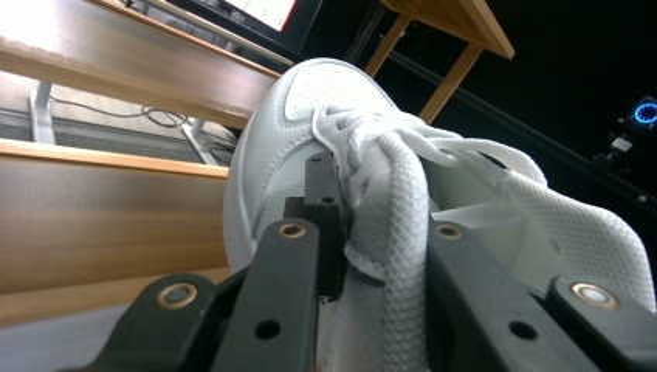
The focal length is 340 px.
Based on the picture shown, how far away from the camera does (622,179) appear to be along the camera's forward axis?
1.002m

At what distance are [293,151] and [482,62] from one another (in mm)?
1341

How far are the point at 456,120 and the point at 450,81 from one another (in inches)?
36.15

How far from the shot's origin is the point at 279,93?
17.2cm

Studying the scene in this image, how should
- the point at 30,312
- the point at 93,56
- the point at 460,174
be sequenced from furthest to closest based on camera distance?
the point at 30,312
the point at 93,56
the point at 460,174

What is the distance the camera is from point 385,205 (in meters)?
0.086

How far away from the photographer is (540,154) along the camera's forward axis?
113.1 centimetres

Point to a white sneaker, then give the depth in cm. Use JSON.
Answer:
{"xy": [310, 117], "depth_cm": 15.8}

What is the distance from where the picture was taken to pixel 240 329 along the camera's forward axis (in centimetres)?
5.2

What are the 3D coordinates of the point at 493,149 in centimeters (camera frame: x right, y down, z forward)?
(5.6, -1.3, 11.5)

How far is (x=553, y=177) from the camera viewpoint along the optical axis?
110.2cm

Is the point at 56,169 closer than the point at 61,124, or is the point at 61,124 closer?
the point at 56,169

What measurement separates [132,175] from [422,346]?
448mm

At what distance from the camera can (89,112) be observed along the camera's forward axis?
167.8 centimetres

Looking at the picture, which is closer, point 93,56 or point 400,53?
point 93,56

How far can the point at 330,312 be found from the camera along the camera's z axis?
0.090 metres

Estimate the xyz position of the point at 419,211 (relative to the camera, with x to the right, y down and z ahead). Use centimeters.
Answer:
(2.2, 0.6, 8.1)

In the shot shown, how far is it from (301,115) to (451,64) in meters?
1.360
